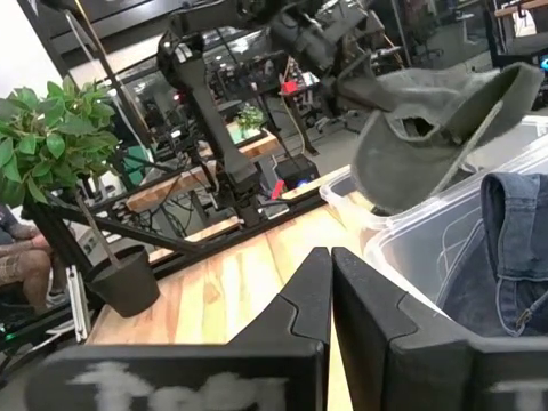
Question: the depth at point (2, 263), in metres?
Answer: 2.11 metres

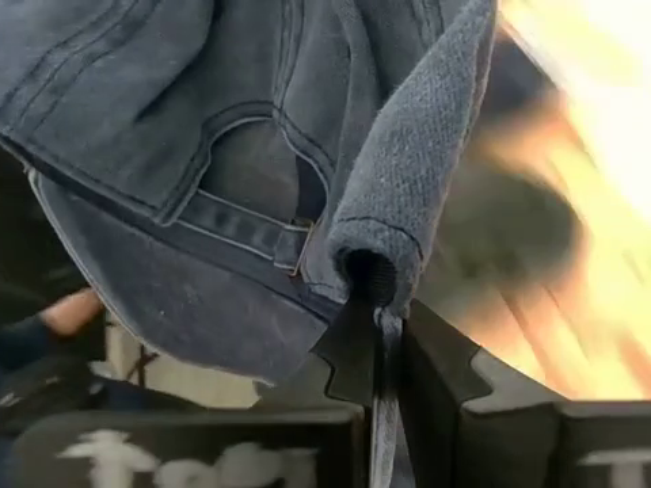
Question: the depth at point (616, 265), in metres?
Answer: 0.44 metres

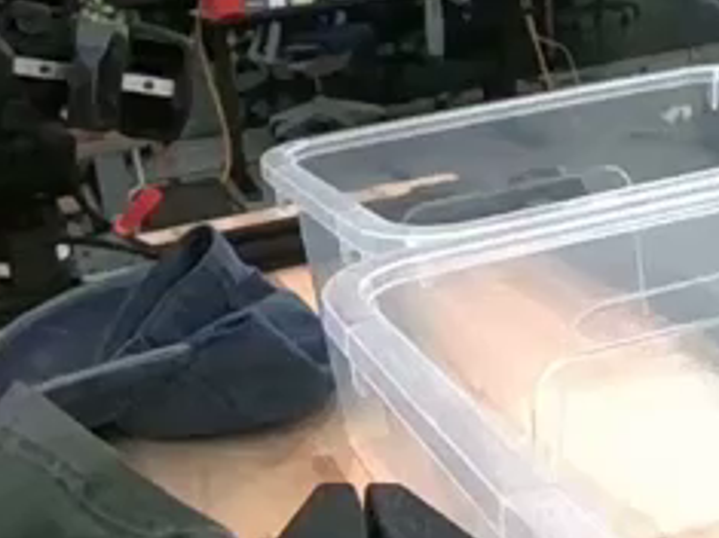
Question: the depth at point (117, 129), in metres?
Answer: 0.58 metres

